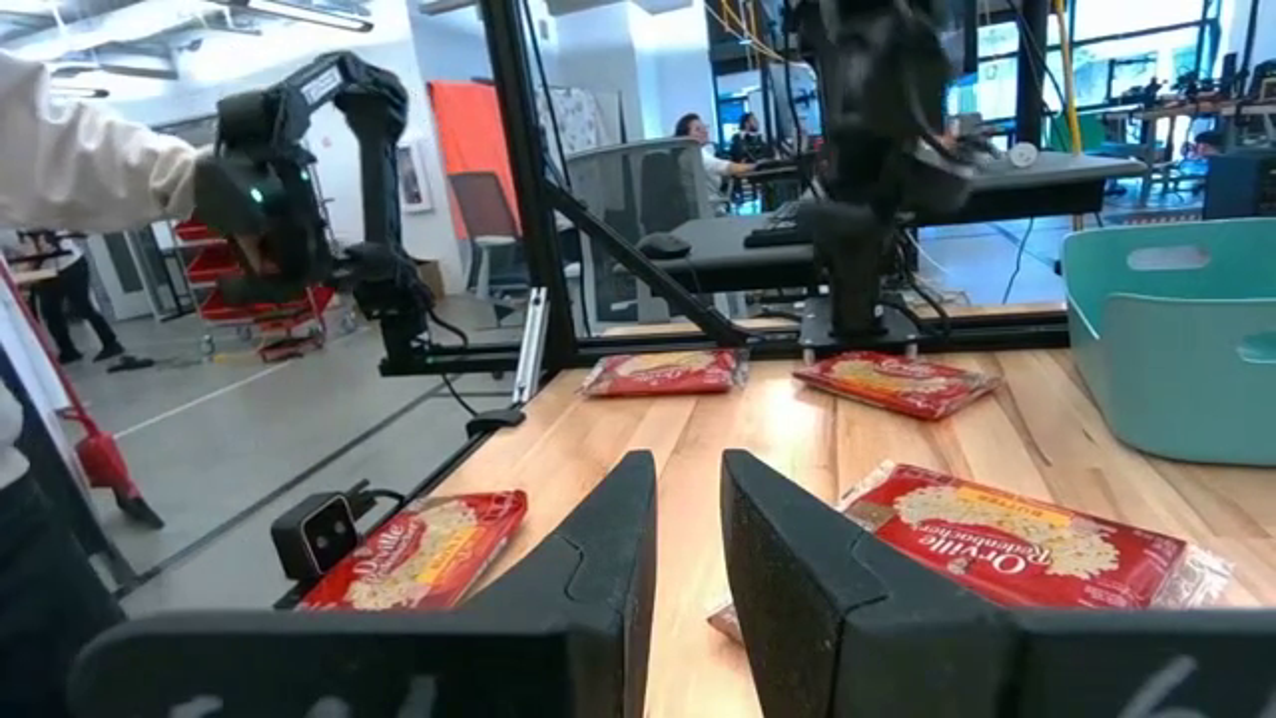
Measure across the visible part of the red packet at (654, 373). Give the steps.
Real span ≈ 18.2 cm
Opposite edges: (586, 377), (743, 369)
Span in pixels = √((743 − 586)² + (377 − 369)²) = 157 px
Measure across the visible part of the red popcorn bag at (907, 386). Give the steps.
Real span ≈ 16.2 cm
Opposite edges: (812, 366), (974, 400)
Span in pixels = √((974 − 812)² + (400 − 366)²) = 166 px
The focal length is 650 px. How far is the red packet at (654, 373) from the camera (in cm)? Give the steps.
Distance from the camera = focal length × real span / span in pixels = 650 × 18.2 / 157 = 75.4 cm
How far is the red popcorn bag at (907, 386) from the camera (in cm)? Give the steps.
Distance from the camera = focal length × real span / span in pixels = 650 × 16.2 / 166 = 63.4 cm
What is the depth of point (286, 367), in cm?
447.3
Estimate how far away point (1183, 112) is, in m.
4.296
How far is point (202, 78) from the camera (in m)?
4.678
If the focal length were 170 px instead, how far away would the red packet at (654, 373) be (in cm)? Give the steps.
Distance from the camera = focal length × real span / span in pixels = 170 × 18.2 / 157 = 19.7 cm
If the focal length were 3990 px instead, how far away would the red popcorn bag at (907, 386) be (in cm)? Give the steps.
Distance from the camera = focal length × real span / span in pixels = 3990 × 16.2 / 166 = 389.4 cm
